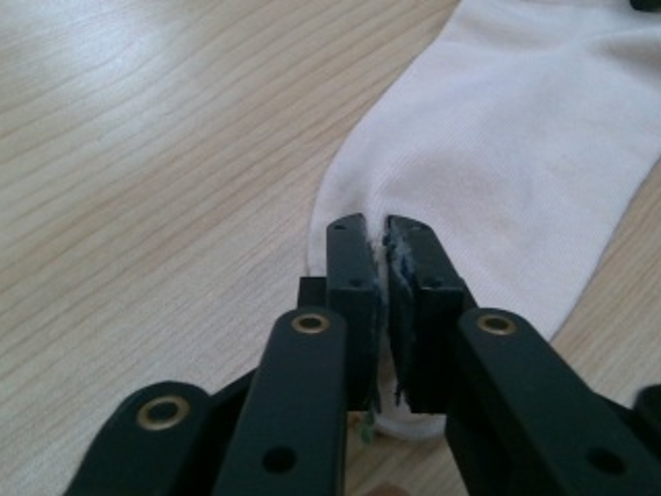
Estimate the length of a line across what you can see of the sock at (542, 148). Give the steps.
True span ≈ 8.1 cm
Opposite edges: (421, 53), (623, 211)
Span in pixels = √((623 - 421)² + (211 - 53)²) = 256 px
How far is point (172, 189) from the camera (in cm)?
12.4
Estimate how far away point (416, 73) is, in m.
0.15
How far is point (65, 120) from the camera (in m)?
0.13
